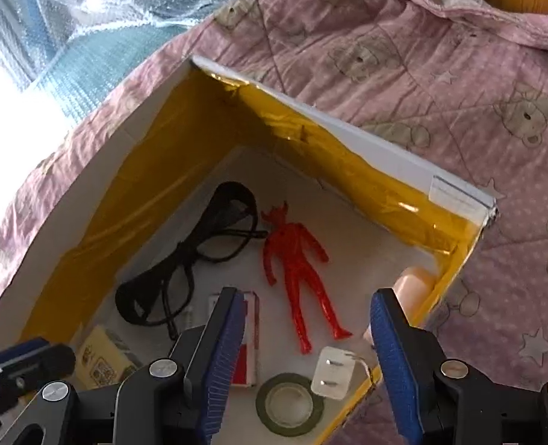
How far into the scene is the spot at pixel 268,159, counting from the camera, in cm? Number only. 31.2
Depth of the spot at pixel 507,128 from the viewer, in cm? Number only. 25.8
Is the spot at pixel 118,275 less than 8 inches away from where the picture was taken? no
